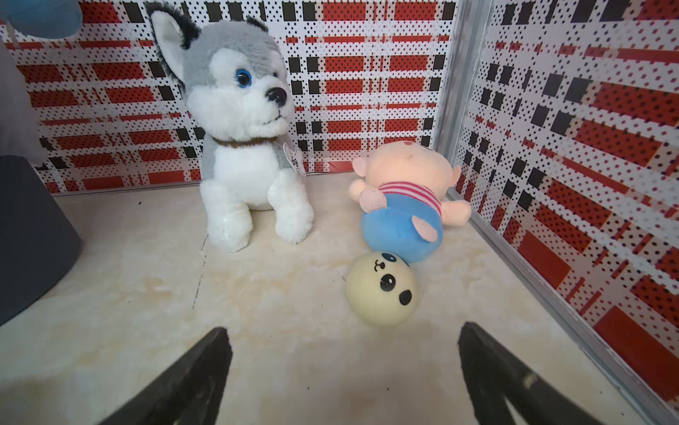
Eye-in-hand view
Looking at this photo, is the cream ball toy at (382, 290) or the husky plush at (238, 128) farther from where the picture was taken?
The husky plush, I'd say.
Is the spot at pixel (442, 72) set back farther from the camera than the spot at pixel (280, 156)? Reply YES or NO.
YES
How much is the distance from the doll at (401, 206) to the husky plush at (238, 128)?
About 7.2 inches apart.
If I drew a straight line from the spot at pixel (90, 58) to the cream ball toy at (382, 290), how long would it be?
Just about 20.9 inches.
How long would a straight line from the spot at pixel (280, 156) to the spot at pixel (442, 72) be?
It comes to 14.2 inches.
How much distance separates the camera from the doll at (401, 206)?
9.8 inches or so.
